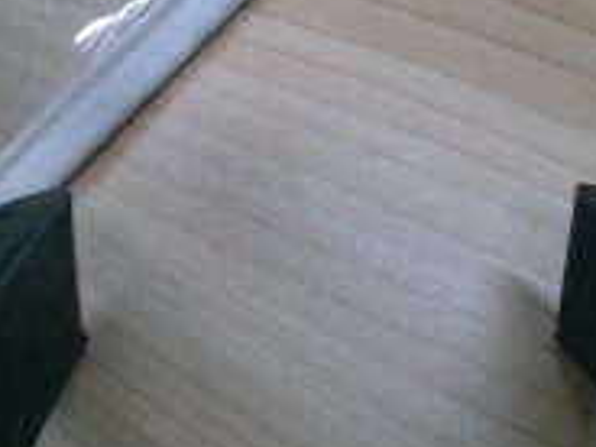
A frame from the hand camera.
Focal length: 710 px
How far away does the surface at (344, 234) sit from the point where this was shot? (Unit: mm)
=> Depth: 114 millimeters.
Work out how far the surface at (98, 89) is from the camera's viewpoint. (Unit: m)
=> Around 0.124 meters.
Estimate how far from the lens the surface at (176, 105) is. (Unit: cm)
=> Roughly 12.4 centimeters from the viewpoint.
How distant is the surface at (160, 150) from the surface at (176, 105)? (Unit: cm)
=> 1.0 centimeters or so.
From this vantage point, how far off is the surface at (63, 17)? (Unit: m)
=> It's about 0.132 meters away.
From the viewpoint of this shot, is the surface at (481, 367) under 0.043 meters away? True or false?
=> False
